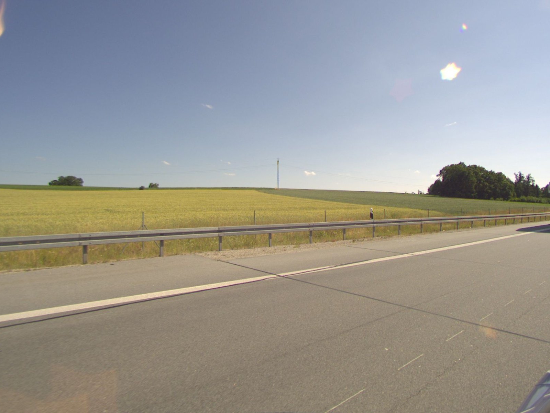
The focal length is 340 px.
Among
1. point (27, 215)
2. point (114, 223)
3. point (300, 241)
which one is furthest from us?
point (27, 215)

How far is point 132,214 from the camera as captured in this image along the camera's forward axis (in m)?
28.9

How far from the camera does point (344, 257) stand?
9.35m

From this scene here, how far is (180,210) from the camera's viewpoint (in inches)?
1364

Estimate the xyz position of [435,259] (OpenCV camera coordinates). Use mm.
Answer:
(4306, 1356, 9041)

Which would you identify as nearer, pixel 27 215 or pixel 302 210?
pixel 27 215

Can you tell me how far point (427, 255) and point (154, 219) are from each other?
68.4 feet

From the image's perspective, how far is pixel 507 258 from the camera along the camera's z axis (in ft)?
29.7

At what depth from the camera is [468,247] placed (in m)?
11.3

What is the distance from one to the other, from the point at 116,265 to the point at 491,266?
29.2 feet

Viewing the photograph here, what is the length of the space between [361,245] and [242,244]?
4.87m

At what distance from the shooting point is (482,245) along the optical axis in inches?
475

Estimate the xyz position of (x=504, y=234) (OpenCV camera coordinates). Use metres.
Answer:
(10.90, 1.30, 15.92)

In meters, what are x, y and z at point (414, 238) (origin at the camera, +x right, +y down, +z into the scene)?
(5.84, 1.29, 14.17)

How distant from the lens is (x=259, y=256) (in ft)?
31.0

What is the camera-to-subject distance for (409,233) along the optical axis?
16785mm

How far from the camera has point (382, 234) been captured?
17485 mm

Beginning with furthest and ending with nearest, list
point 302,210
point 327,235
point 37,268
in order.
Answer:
point 302,210 → point 327,235 → point 37,268

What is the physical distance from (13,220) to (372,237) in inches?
883

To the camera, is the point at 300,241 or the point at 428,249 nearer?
the point at 428,249

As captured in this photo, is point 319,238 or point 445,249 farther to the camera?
point 319,238

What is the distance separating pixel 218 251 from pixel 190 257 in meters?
1.79

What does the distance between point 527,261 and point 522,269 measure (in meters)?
1.33
